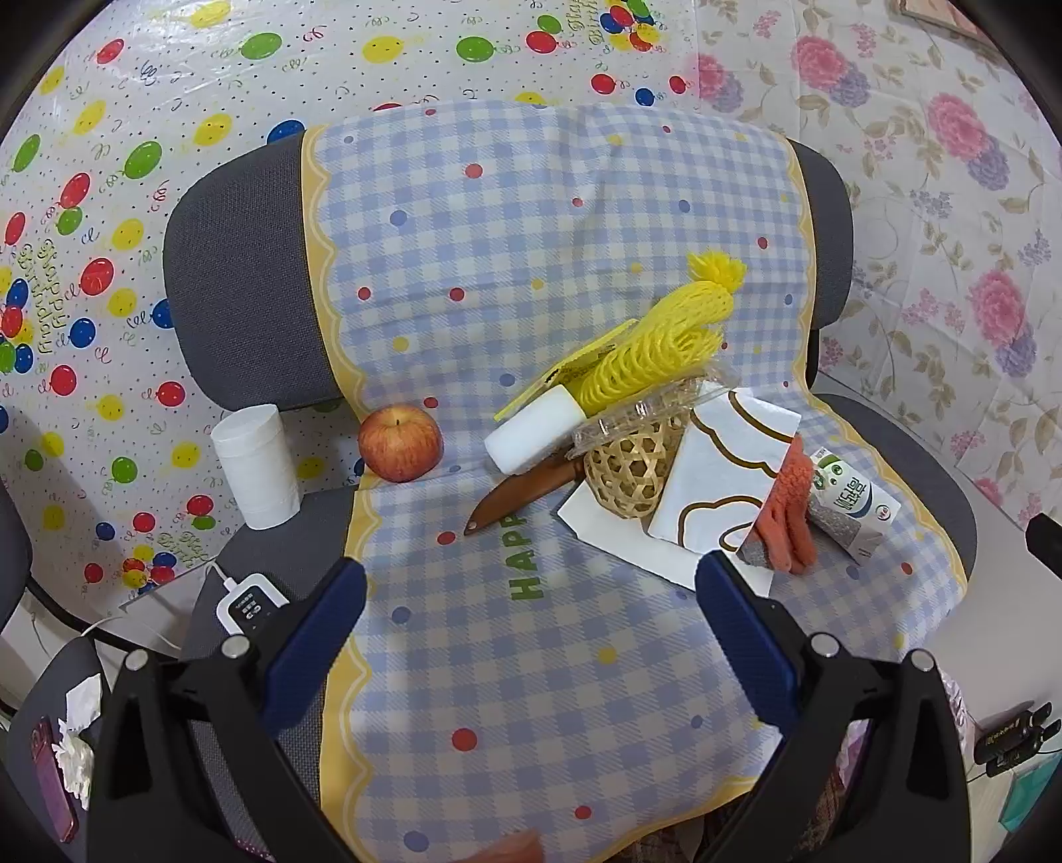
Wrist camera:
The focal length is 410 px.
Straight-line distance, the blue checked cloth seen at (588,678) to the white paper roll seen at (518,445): 16.0 cm.
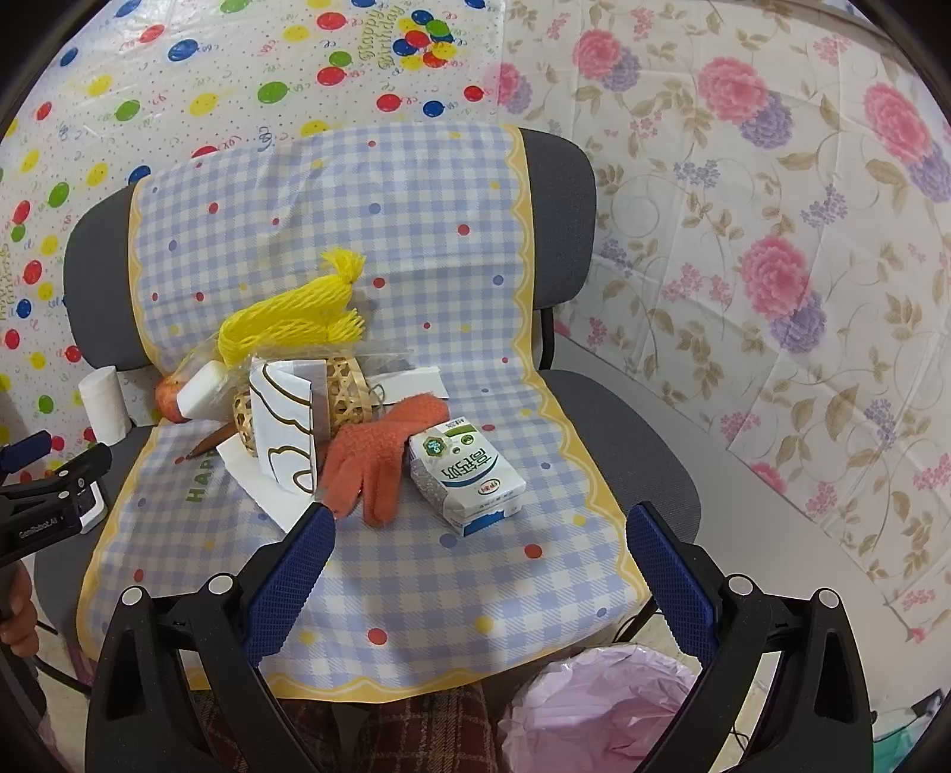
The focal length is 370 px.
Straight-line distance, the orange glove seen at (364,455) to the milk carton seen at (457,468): 8.6 cm.
